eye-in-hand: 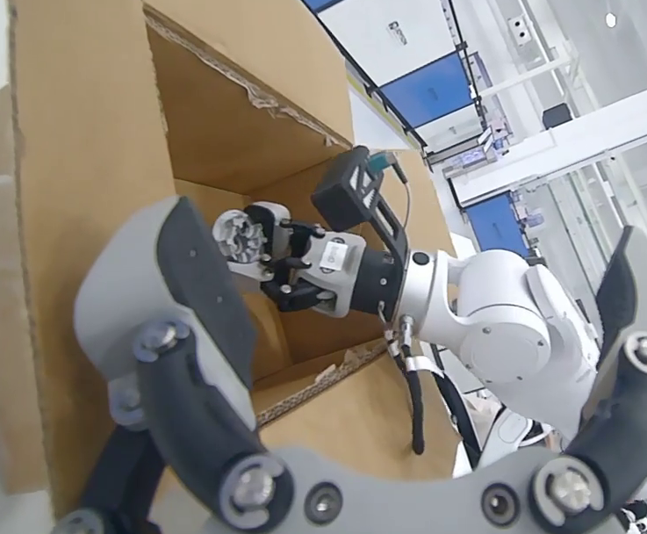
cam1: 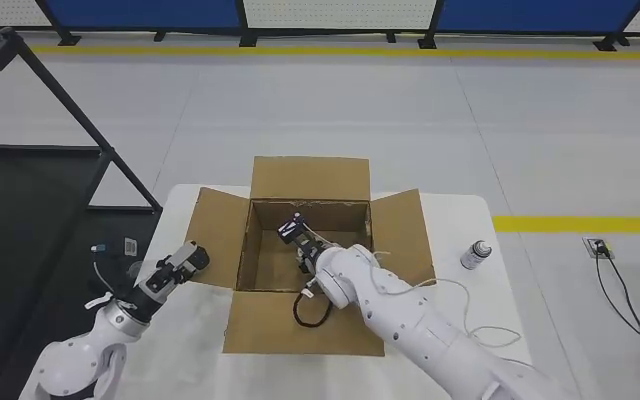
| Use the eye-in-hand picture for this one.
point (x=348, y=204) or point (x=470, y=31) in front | Point (x=348, y=204) |
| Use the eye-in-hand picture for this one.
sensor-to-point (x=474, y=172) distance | 5.91 metres |
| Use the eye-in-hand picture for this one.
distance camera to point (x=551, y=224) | 6.24 metres |
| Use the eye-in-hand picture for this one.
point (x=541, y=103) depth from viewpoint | 5.69 metres |
